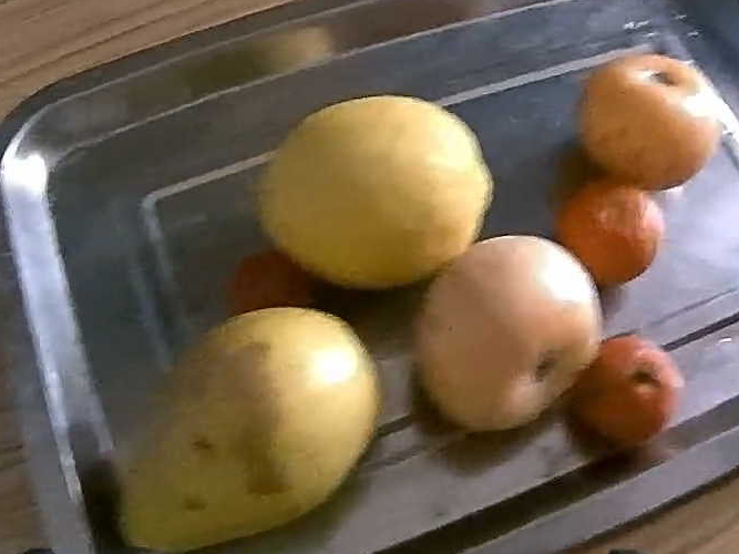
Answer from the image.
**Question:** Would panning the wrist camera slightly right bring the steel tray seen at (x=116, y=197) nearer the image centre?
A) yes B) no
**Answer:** B

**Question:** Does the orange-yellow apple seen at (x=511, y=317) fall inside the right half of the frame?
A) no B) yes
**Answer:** B

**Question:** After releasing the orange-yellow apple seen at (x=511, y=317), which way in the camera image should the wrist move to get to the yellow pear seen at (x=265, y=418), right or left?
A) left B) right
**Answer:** A

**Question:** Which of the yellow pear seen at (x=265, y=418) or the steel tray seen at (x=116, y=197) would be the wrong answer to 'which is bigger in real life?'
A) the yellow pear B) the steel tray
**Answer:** A

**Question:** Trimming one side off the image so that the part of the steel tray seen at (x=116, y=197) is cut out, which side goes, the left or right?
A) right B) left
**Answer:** B

